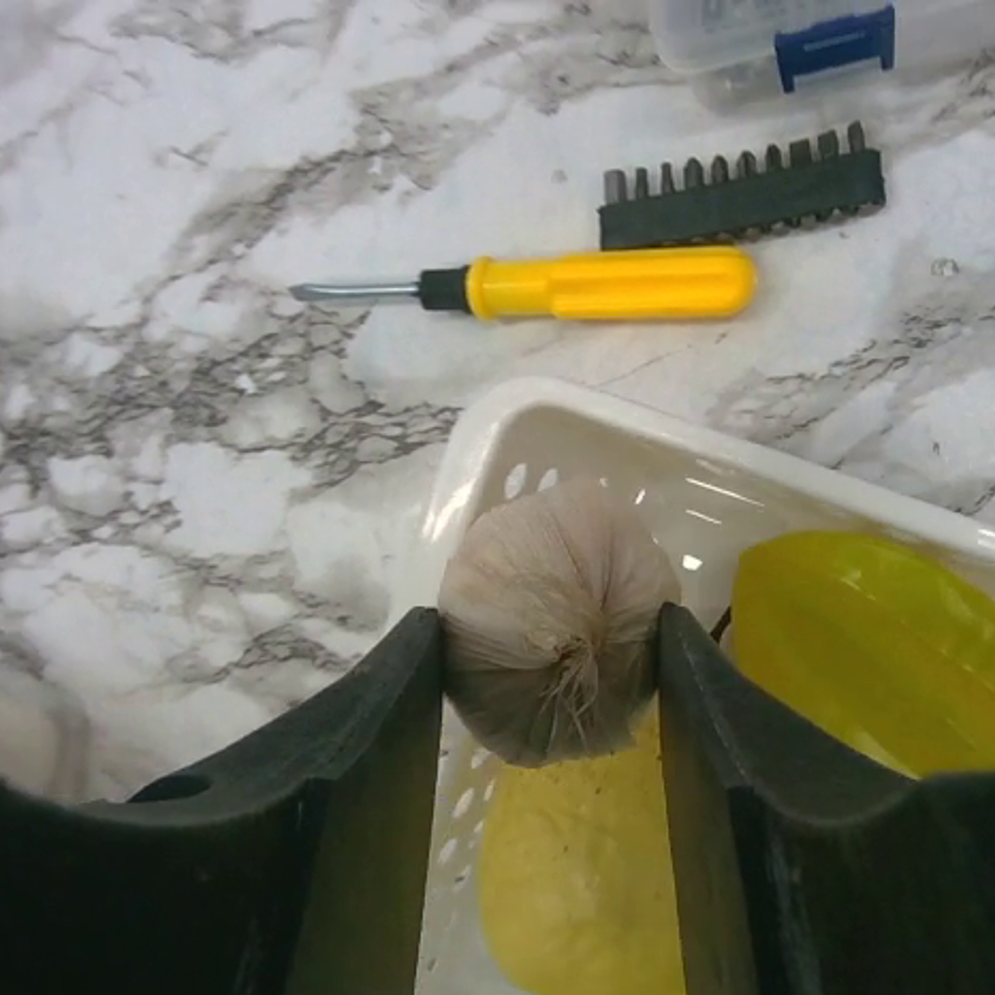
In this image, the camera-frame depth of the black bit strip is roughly 228 mm.
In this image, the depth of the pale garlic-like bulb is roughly 129 mm.
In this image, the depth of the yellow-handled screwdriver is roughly 231 mm.
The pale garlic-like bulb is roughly 35 mm across.
